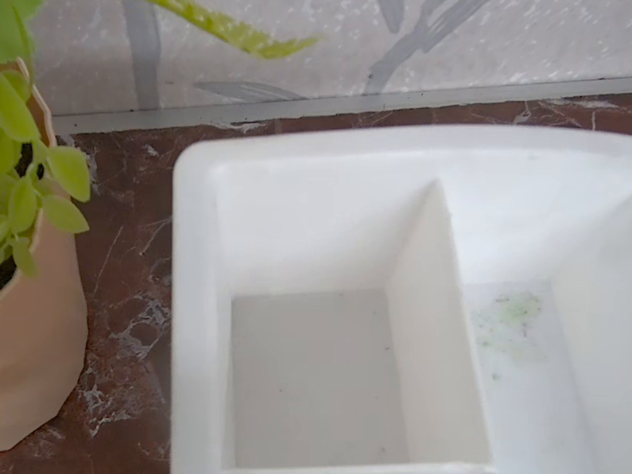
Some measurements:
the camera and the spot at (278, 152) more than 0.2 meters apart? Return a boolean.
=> false
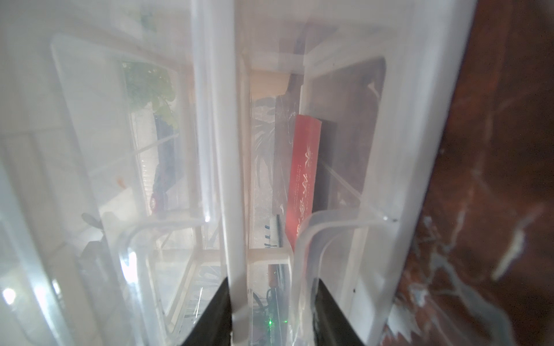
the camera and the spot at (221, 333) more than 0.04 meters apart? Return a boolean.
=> true
